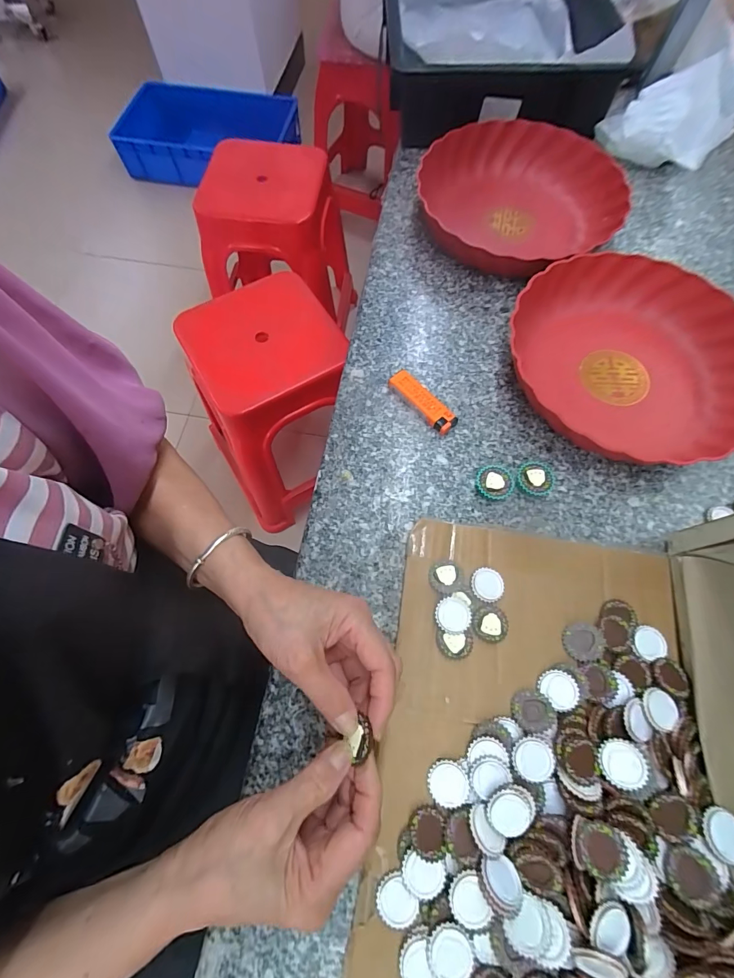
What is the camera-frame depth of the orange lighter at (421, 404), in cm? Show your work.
Edge pixels: (395, 373), (451, 428)
Physical size parallel to the image plane ≈ 7.9 cm
Size in the image = √((451 - 395)² + (428 - 373)²) = 78 px
Focal length ≈ 400 px
Distance from the camera = focal length · physical size / size in the image = 400 · 7.9 / 78 = 40.5 cm
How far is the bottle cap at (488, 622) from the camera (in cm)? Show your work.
Edge pixels: (491, 605), (491, 643)
Physical size parallel to the image plane ≈ 3.1 cm
Size in the image = 643 - 605 = 38 px
Distance from the camera = focal length · physical size / size in the image = 400 · 3.1 / 38 = 32.6 cm
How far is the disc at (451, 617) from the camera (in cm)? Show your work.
Edge pixels: (434, 615), (471, 615)
Physical size parallel to the image plane ≈ 3.0 cm
Size in the image = 471 - 434 = 37 px
Distance from the camera = focal length · physical size / size in the image = 400 · 3.0 / 37 = 32.4 cm
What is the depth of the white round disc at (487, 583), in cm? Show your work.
Edge pixels: (487, 567), (487, 603)
Physical size parallel to the image plane ≈ 3.0 cm
Size in the image = 603 - 567 = 36 px
Distance from the camera = focal length · physical size / size in the image = 400 · 3.0 / 36 = 33.3 cm
